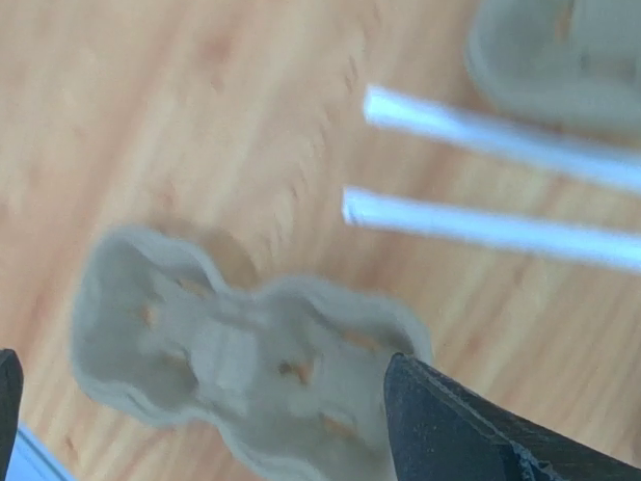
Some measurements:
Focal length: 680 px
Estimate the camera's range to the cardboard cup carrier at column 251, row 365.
I'd estimate 33.8 cm.

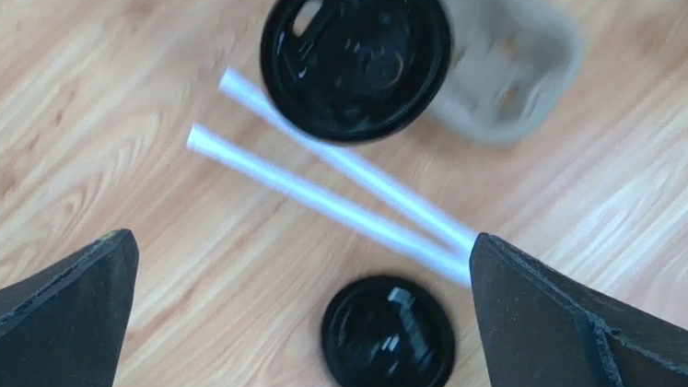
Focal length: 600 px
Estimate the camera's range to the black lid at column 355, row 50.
I'd estimate 26.7 cm.

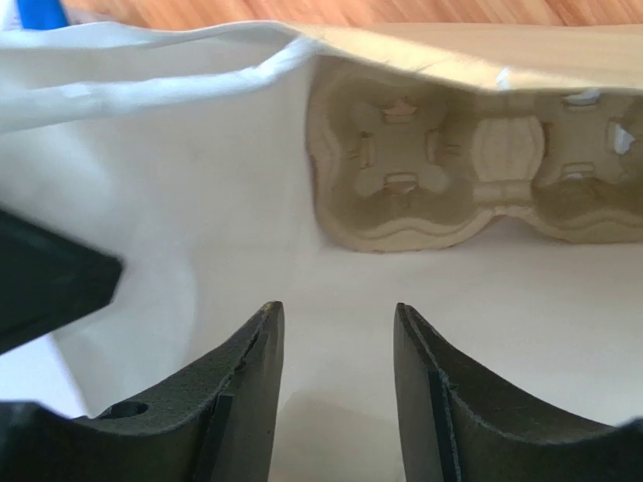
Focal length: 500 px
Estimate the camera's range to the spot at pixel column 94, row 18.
I'd estimate 57.8 cm.

